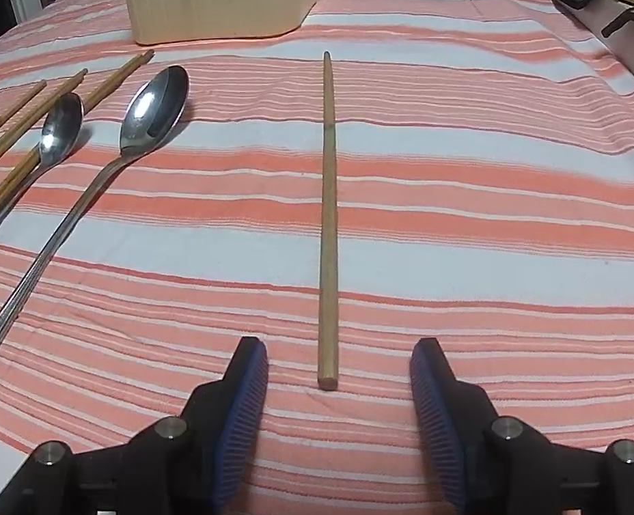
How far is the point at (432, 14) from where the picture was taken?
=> 326 mm
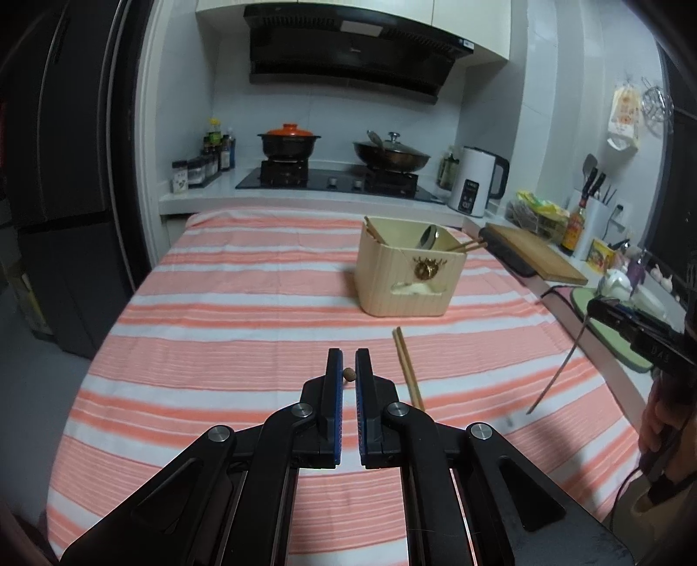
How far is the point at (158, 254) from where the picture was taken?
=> 716 mm
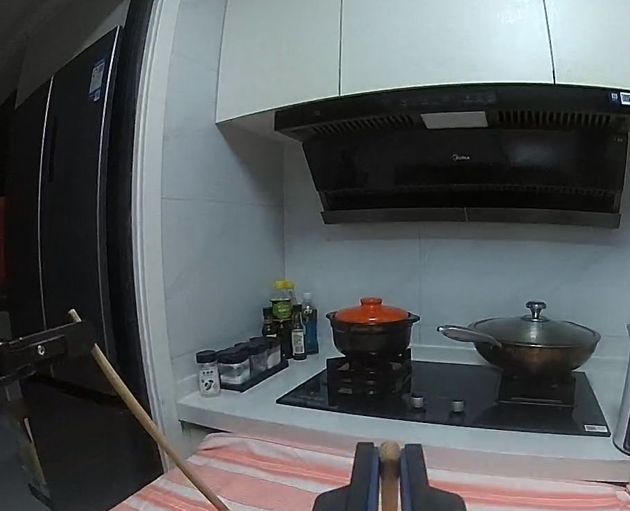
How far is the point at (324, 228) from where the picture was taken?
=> 1436 mm
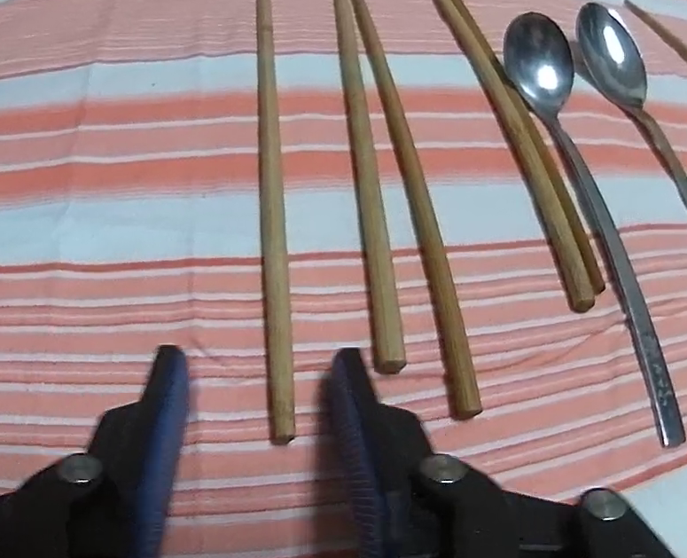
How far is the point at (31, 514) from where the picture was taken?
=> 64 mm
